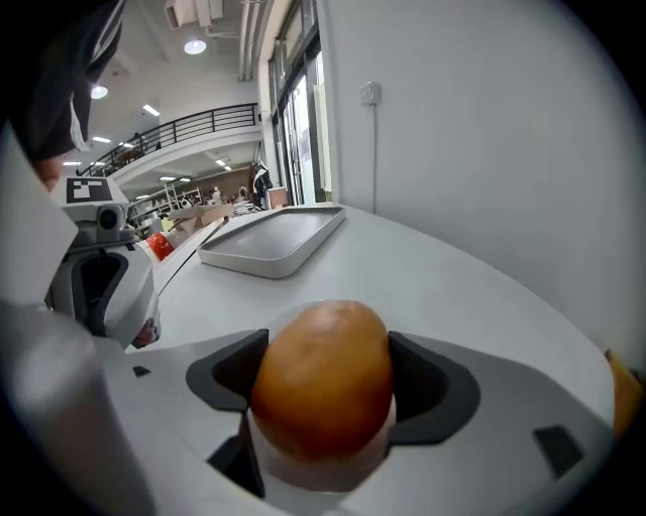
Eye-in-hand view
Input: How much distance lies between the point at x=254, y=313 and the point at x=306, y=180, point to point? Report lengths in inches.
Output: 96.8 inches
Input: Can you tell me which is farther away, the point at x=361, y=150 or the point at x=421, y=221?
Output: The point at x=361, y=150
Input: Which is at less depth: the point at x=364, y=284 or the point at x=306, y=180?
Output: The point at x=364, y=284
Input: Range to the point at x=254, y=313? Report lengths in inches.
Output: 6.7 inches
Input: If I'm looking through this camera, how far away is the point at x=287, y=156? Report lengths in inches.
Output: 108.9 inches
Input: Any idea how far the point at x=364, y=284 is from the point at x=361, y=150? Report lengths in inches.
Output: 27.7 inches
